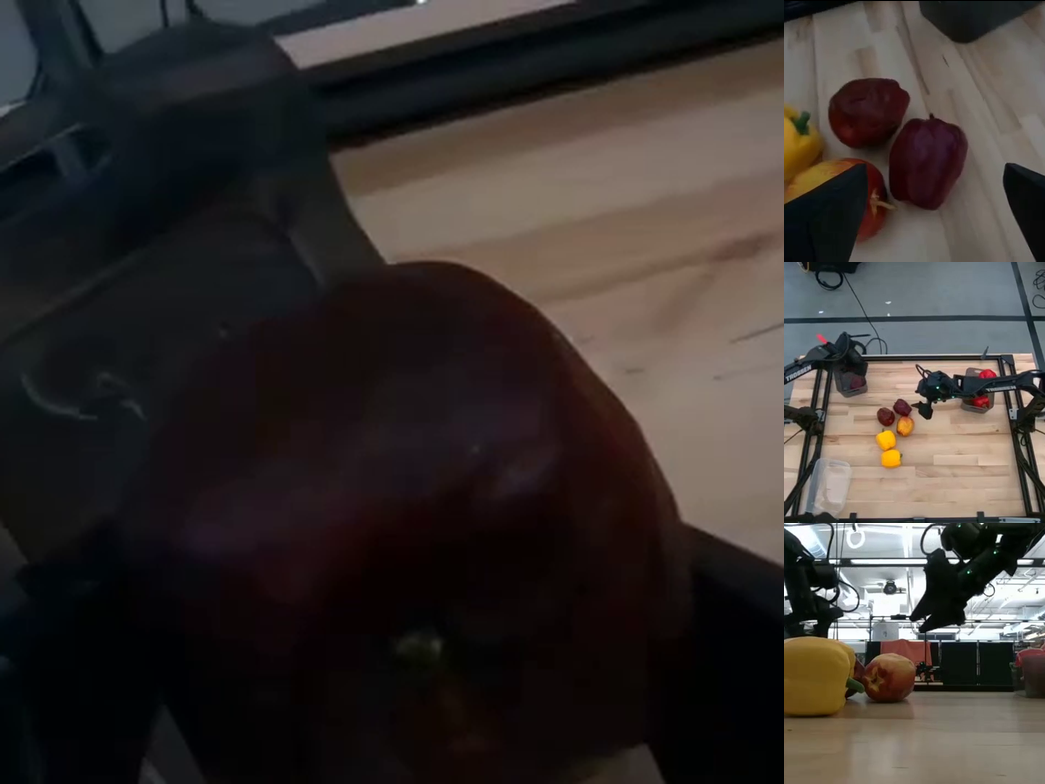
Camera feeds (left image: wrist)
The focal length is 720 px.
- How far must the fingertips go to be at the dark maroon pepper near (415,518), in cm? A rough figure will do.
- Around 4 cm to the dark maroon pepper near (415,518).
